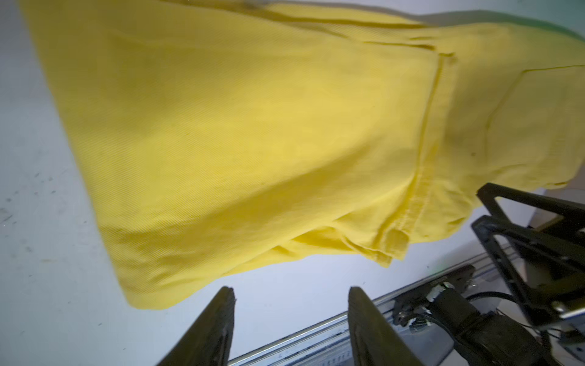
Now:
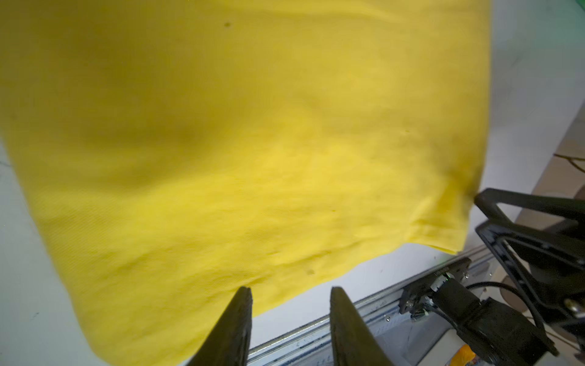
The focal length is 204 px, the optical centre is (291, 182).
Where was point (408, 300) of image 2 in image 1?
[400, 311]
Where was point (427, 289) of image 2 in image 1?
[421, 300]
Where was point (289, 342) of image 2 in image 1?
[270, 354]
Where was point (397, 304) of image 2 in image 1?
[390, 315]
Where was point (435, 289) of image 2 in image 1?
[431, 300]
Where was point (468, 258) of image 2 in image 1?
[471, 266]
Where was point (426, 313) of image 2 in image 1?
[428, 323]
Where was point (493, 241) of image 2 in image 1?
moved
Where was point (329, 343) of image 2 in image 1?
[315, 356]
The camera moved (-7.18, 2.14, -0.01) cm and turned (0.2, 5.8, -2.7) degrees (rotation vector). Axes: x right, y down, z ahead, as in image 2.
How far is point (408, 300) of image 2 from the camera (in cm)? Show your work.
In image 1: (400, 311)
Lens distortion: small, but non-square pixels can throw off triangulation
Depth by eye ~ 38.9 cm
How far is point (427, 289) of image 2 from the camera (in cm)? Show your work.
In image 1: (421, 300)
Lens distortion: small, but non-square pixels can throw off triangulation
Depth by eye ~ 40.3 cm
